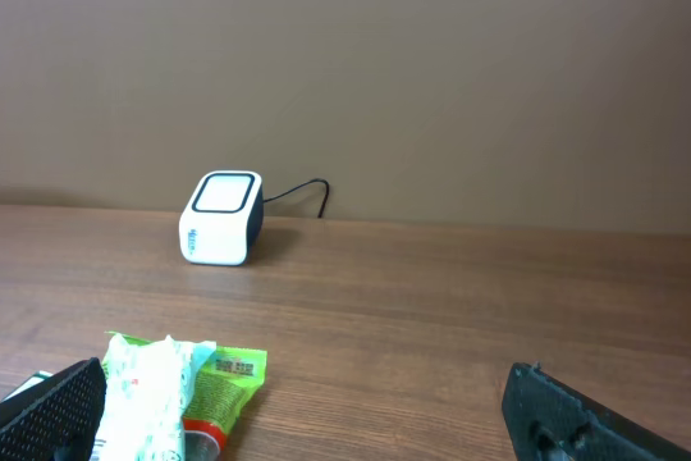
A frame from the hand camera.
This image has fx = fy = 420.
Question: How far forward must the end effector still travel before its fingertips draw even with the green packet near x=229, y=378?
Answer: 17.1 cm.

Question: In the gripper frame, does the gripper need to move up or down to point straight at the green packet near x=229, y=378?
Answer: Down.

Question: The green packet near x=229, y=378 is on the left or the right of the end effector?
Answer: Left.

